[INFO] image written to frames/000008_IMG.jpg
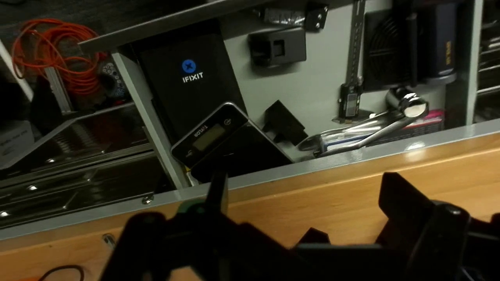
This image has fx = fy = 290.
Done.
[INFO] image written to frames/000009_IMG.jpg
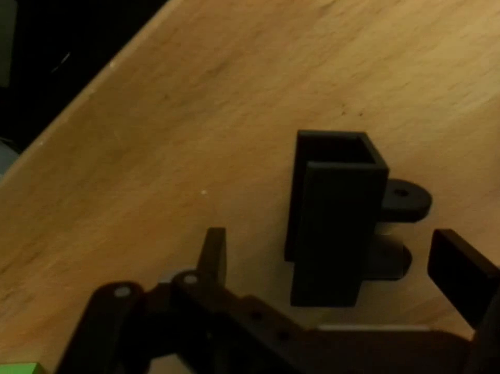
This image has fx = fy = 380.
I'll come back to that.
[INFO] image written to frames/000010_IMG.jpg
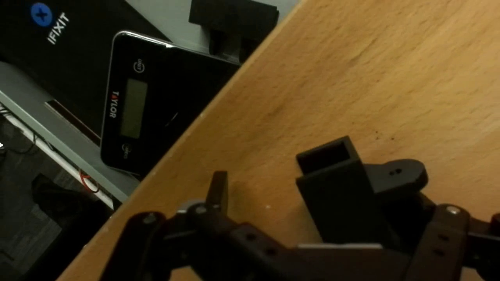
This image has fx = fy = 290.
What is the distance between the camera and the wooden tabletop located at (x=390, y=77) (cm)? 14.4 cm or so.
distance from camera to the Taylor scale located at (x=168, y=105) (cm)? 28.8 cm, roughly.
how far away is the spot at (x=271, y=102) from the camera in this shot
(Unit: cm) Around 15.7 cm.
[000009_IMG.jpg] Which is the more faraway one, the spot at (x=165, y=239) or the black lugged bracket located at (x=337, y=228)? The spot at (x=165, y=239).
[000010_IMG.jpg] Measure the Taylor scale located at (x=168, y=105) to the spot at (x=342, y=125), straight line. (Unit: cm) roughly 19.0 cm
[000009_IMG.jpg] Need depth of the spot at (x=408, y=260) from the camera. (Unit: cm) Around 19.4 cm.
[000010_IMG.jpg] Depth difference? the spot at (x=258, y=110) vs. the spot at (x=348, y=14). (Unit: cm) The spot at (x=258, y=110) is 2.3 cm farther back.
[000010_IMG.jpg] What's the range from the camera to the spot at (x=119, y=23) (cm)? Approximately 28.4 cm.
